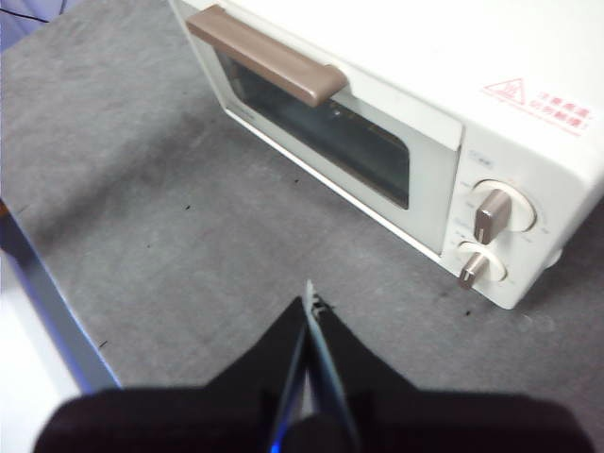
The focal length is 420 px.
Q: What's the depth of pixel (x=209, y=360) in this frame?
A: about 38.0 centimeters
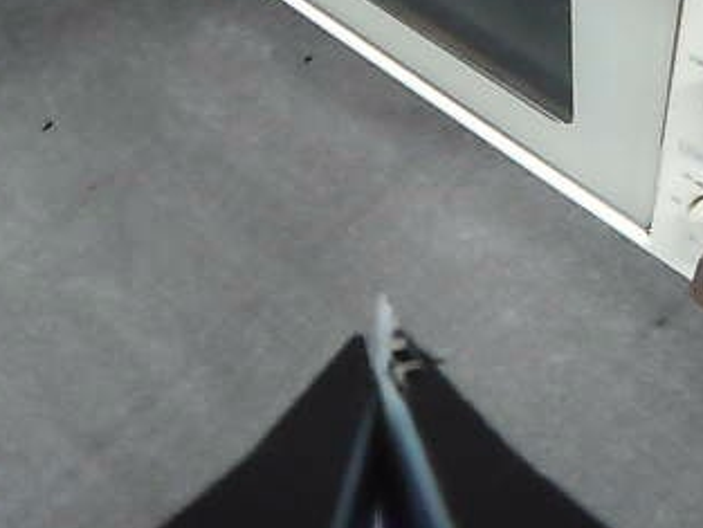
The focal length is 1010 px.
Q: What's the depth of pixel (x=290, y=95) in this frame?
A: about 44.5 centimeters
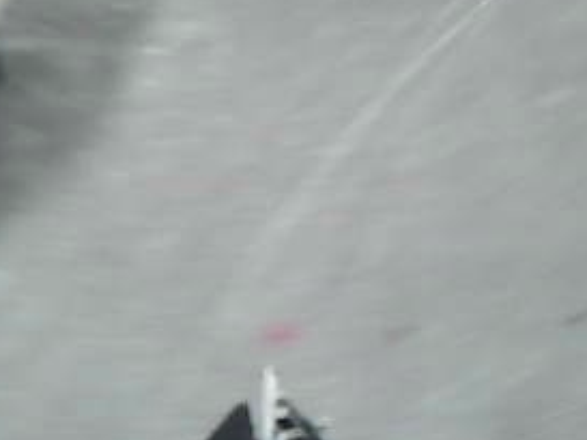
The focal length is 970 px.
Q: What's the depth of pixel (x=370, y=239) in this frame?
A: about 32.2 centimeters
